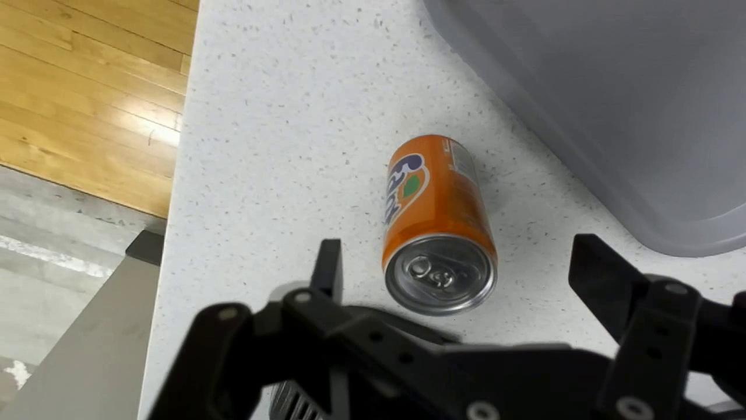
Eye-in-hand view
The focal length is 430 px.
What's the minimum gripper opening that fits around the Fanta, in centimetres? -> 5.3
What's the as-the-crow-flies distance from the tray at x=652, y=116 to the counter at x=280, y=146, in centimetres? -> 23.3
